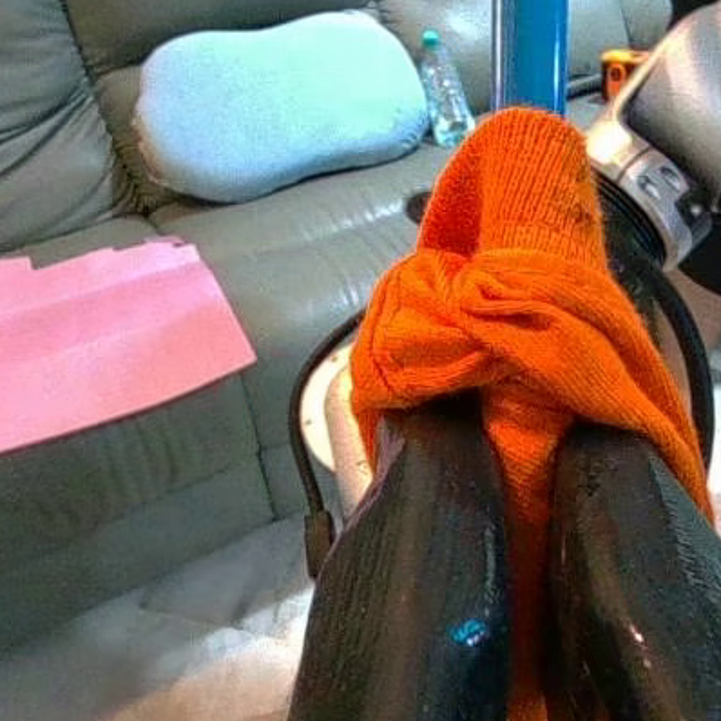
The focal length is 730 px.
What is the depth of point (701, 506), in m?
0.086
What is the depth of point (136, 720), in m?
0.895
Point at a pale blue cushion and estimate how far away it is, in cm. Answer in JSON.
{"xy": [267, 102], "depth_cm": 108.5}
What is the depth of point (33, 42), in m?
1.027
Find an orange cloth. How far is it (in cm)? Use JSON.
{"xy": [508, 307], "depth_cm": 7.5}
